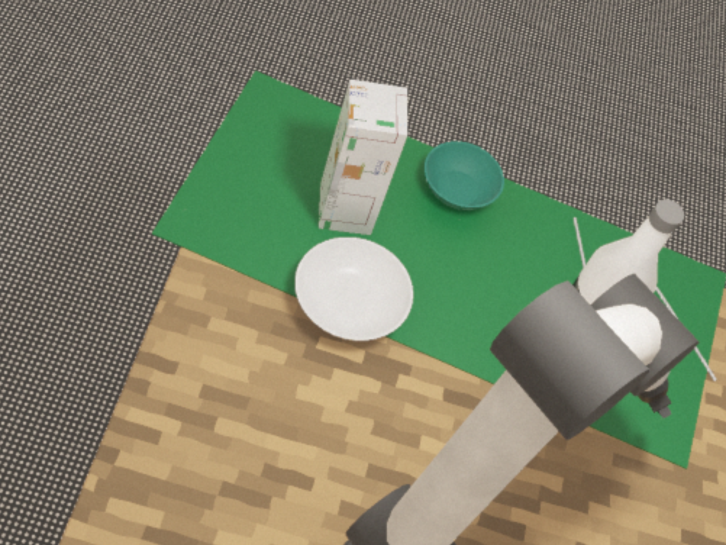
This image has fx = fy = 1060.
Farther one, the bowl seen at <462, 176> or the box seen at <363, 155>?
Of the bowl seen at <462, 176> and the box seen at <363, 155>, the one sitting further away is the bowl.

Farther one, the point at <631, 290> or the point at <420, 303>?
Of the point at <631, 290> and the point at <420, 303>, the one sitting further away is the point at <420, 303>.

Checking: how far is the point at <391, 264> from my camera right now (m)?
Relative to the camera, the point at <391, 264> sits at a depth of 1.29 metres.

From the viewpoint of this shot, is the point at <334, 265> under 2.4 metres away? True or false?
True.

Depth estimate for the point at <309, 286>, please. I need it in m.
The range from the camera to the point at <309, 286> is 1.26 metres.

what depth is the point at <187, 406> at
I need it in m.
The distance from the camera to the point at <187, 406> is 1.17 metres.

